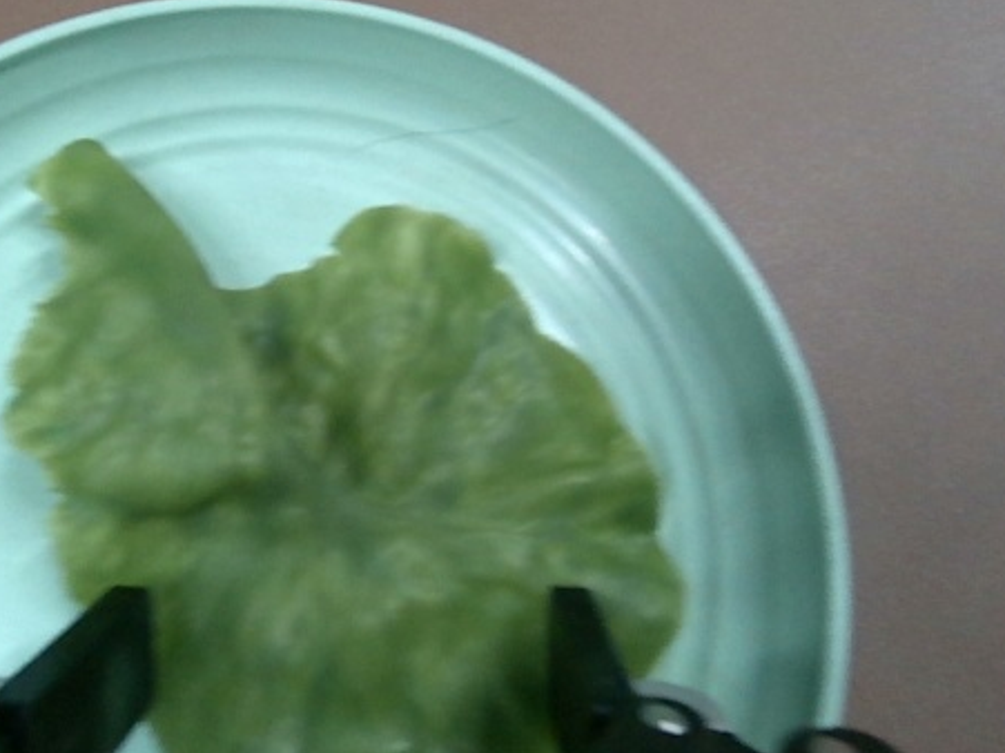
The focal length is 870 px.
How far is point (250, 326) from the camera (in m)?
0.175
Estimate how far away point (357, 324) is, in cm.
17.2
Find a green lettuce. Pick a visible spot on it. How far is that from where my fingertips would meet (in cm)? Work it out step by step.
Where the fingertips would meet: at (349, 643), depth: about 16.4 cm
Green lettuce: at (344, 462), depth: about 16.6 cm
Forward = object depth - fingertip depth = 16.6 - 16.4 = 0.2 cm
Right of the fingertips: about -0.1 cm
Down from the fingertips: about -3.4 cm
Straight-line distance = sqrt(forward^2 + right^2 + down^2) = sqrt(0.2^2 + (-0.1)^2 + (-3.4)^2) = 3.4 cm
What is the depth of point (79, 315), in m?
0.162
